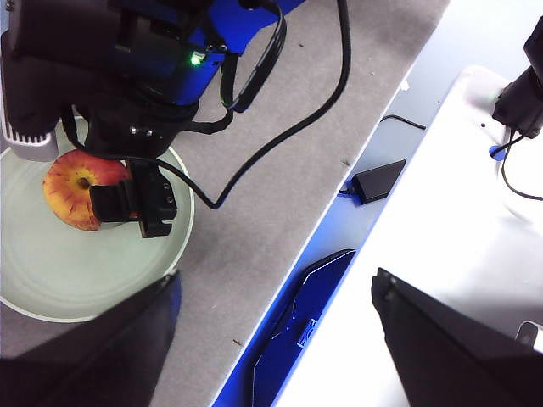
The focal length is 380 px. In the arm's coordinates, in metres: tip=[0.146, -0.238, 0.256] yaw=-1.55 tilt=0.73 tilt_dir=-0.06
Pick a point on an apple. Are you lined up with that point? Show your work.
Apple: at (72, 191)
Where the gripper would land if it went straight down: (259, 327)
Gap right in the image ≈ -0.163 m
Gap up in the image ≈ 0.107 m
Image right, in the arm's axes = (cos(yaw), sin(yaw)) = (cos(-1.55), sin(-1.55)) = (0.021, -1.000)
Image up, in the arm's axes = (-sin(yaw), cos(yaw)) = (1.000, 0.021)
Move = gap right * image right + gap up * image up = -0.163 * (0.021, -1.000) + 0.107 * (1.000, 0.021) = (0.104, 0.165) m
Goal = tip + move = (0.146, -0.238) + (0.104, 0.165) = (0.250, -0.073) m
Distance to move = sqrt(0.104^2 + 0.165^2) = 0.195 m
Lined up (within 0.02 m)? 0.195 >= 0.02, so no
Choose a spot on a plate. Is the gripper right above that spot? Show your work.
Plate: at (51, 271)
Where the gripper would land if it went straight down: (259, 327)
Gap right in the image ≈ -0.195 m
Gap up in the image ≈ 0.049 m
Image right, in the arm's axes = (cos(yaw), sin(yaw)) = (cos(-1.55), sin(-1.55)) = (0.021, -1.000)
Image up, in the arm's axes = (-sin(yaw), cos(yaw)) = (1.000, 0.021)
Move = gap right * image right + gap up * image up = -0.195 * (0.021, -1.000) + 0.049 * (1.000, 0.021) = (0.045, 0.196) m
Goal = tip + move = (0.146, -0.238) + (0.045, 0.196) = (0.191, -0.042) m
Distance to move = sqrt(0.045^2 + 0.196^2) = 0.201 m
Lined up (within 0.02 m)? 0.201 >= 0.02, so no
